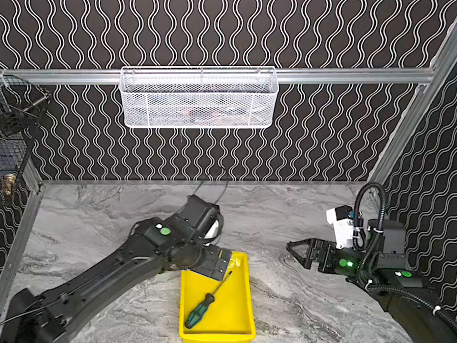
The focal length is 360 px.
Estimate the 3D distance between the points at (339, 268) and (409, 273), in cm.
13.8
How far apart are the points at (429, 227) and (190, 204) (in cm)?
74.6
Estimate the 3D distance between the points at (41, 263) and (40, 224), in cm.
15.6
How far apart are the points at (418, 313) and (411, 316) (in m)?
0.014
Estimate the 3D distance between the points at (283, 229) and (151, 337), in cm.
52.0
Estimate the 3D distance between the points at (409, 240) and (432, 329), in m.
0.676
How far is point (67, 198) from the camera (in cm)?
120.2
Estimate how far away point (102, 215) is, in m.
1.143
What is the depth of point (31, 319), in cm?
49.6
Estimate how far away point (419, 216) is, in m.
1.022
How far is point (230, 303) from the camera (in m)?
0.948
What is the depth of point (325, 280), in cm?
99.7
